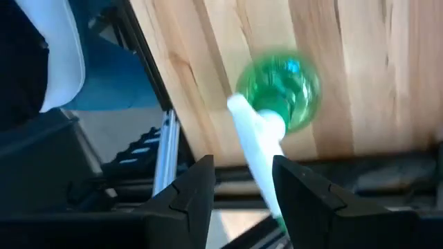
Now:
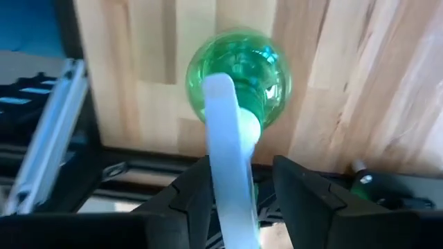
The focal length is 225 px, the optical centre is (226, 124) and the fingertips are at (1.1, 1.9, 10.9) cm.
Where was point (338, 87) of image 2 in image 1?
[379, 64]
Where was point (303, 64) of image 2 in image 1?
[334, 56]
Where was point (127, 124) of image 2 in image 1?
[211, 147]
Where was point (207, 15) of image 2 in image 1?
[242, 52]
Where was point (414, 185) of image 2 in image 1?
out of view
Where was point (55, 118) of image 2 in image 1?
[165, 153]
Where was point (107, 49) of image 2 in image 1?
[185, 98]
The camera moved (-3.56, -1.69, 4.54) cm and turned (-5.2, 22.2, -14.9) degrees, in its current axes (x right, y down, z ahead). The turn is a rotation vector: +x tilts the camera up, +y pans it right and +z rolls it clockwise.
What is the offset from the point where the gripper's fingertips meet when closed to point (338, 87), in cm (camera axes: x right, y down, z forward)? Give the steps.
Match in image 1: (379, 64)
Lens distortion: small
With the camera's turn undone = (379, 64) rotated by (5.2, -22.2, 14.9) degrees = (287, 79)
Disparity in x = 287 − 338 = -51 px
Pixels from centre = 287 − 226 = 61 px
Depth = (focal length × move right − pixels from centre × move ahead) ÷ disparity = (225 × (-3.56) − 61 × 4.54) ÷ (-51) = (-801 − 276.94) ÷ (-51) = -1077.94 ÷ (-51) = 21.1 cm
Right of the camera ≈ 10.6 cm
Down from the camera ≈ -3.6 cm
From the fingertips = (right, down, depth) − fingertips = (10.6, -3.6, 21.1) − (1.1, 1.9, 10.9) = (9.5, -5.5, 10.2) cm
Is that point where the fingertips would close? no
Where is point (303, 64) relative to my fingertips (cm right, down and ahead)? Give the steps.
Match in image 1: (334, 56)
Lens distortion: small
With the camera's turn undone = (334, 56) rotated by (5.2, -22.2, 14.9) degrees = (256, 59)
Disparity in x = 256 − 303 = -47 px
Pixels from centre = 256 − 226 = 30 px
Depth = (focal length × move right − pixels from centre × move ahead) ÷ disparity = (225 × (-3.56) − 30 × 4.54) ÷ (-47) = (-801 − 136.2) ÷ (-47) = -937.2 ÷ (-47) = 19.9 cm
Right of the camera = (x − centre x) × depth ÷ focal length = (303 − 226) × 19.9 ÷ 225 = 6.8 cm
Down from the camera = (y − centre y) × depth ÷ focal length = (64 − 124) × 19.9 ÷ 225 = -5.3 cm
From the fingertips = (right, down, depth) − fingertips = (6.8, -5.3, 19.9) − (1.1, 1.9, 10.9) = (5.7, -7.2, 9.0) cm
Is that point where the fingertips would close? no
